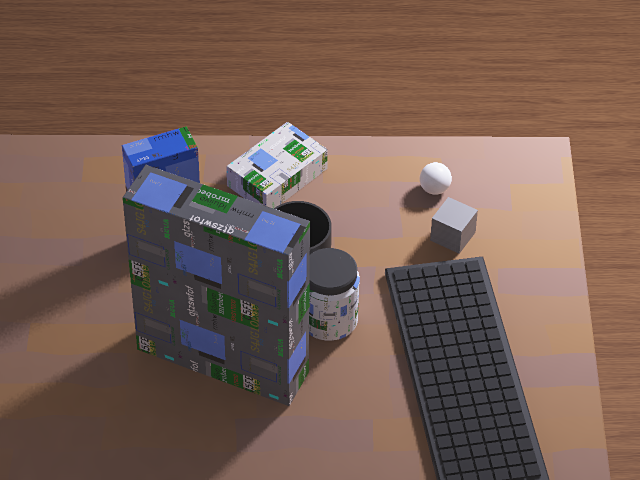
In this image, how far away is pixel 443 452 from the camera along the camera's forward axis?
2.350 metres

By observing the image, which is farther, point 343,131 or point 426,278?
point 343,131

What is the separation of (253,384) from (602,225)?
1.180m

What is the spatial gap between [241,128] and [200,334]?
4.030 feet

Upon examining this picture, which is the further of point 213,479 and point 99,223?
point 99,223

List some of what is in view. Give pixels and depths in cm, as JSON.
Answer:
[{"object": "keyboard", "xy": [464, 372], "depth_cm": 243.4}, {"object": "cube", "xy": [453, 225], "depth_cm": 255.4}]

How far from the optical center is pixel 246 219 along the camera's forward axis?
2.236 meters

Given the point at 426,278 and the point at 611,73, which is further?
the point at 611,73

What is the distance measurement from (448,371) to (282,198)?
1.179 feet

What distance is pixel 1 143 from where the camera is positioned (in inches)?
106.50

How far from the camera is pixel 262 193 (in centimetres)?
259.8

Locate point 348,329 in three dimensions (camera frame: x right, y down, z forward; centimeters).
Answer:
(3.6, 11.2, 247.3)

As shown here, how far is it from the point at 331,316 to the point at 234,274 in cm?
21.0

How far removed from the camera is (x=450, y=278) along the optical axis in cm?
253.0

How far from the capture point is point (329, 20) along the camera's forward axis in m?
3.766

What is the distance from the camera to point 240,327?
7.675ft

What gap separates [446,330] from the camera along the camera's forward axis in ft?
8.114

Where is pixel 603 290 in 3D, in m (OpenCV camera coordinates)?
(0.479, 0.085, 3.327)
